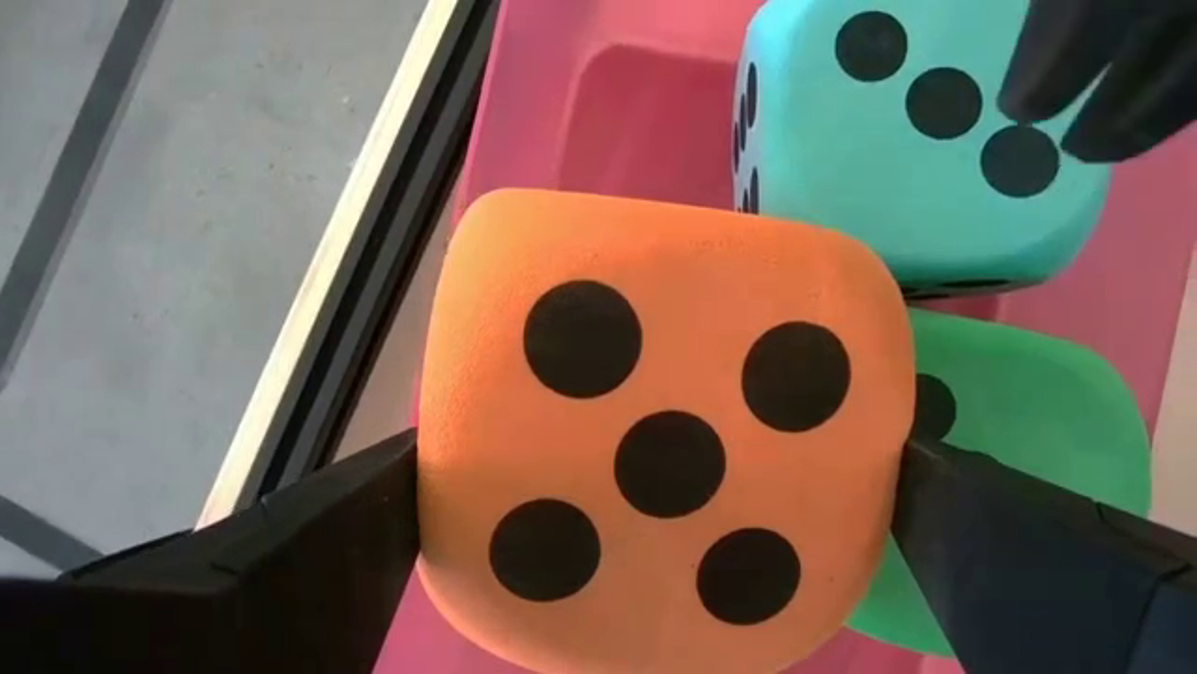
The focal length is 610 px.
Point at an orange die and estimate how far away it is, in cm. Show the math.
Position in the image: (664, 440)
Opposite edges: (422, 417), (896, 470)
Apparent span = sqrt((896 - 422)^2 + (470 - 417)^2) = 477 px
Actual span: about 7.4 cm
Depth = focal length * actual span / apparent span = 610 * 7.4 / 477 = 9.5 cm
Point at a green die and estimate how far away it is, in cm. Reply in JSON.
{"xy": [1020, 422], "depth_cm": 11.3}
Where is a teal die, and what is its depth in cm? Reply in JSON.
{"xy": [900, 130], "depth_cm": 11.4}
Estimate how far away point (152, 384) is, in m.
1.141
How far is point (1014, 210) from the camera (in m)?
0.110
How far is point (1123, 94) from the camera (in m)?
0.059
